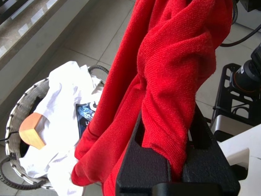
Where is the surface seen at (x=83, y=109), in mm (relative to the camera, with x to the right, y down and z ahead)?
(-155, 36, 685)

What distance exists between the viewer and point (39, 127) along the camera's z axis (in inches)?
26.11

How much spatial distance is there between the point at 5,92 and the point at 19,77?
95mm

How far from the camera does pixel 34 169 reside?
1.983 feet

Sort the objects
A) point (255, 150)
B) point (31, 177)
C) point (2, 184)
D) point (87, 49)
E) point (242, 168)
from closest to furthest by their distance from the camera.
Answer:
point (255, 150) → point (242, 168) → point (31, 177) → point (2, 184) → point (87, 49)

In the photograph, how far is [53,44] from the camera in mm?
1150

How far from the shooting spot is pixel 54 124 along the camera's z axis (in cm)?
67.1

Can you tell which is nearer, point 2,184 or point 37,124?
point 37,124

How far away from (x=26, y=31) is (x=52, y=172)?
0.62 m

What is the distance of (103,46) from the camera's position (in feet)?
4.13

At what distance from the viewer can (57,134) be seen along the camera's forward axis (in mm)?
649

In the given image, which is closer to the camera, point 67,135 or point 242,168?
point 242,168

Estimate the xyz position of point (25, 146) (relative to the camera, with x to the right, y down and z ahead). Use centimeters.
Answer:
(-33.4, 15.5, 67.2)

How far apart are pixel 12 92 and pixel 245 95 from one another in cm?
99.8

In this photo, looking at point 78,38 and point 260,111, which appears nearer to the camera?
point 260,111

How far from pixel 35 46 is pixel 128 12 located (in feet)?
2.35

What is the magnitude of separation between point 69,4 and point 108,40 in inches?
11.48

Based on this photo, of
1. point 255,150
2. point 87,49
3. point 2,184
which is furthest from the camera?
point 87,49

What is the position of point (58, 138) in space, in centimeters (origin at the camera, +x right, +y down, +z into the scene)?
(-21.9, 12.6, 64.0)

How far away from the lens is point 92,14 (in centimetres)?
137.6

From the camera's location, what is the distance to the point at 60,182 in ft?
1.91

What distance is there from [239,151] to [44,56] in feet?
3.42

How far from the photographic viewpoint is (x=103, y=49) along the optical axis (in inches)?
49.14
